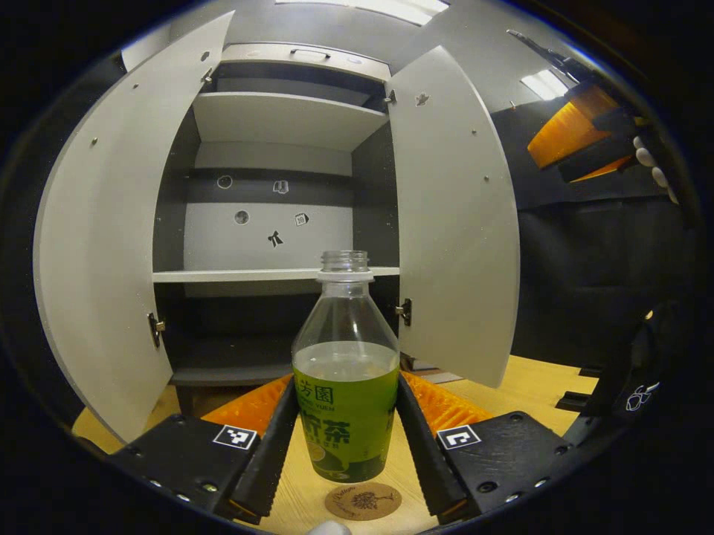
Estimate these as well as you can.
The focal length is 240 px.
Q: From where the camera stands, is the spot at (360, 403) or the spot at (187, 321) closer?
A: The spot at (360, 403), it seems.
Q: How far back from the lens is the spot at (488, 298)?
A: Estimated at 28.8 centimetres.
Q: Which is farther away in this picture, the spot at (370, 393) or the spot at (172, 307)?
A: The spot at (172, 307) is the farther one.
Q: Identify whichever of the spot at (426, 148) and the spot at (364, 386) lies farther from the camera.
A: The spot at (426, 148) is deeper.
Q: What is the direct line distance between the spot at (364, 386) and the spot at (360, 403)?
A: Estimated: 1.1 centimetres.
